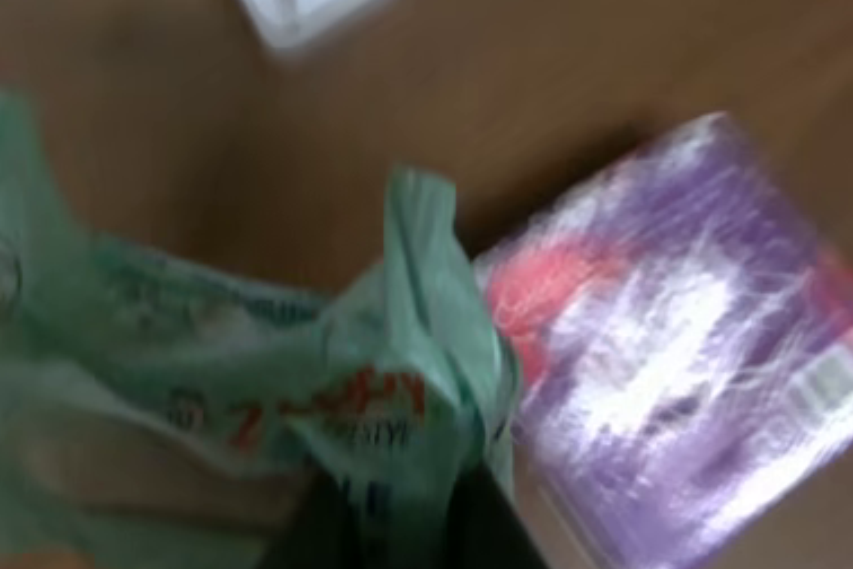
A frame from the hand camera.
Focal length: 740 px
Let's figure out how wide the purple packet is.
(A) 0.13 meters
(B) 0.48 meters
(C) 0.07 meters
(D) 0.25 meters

A

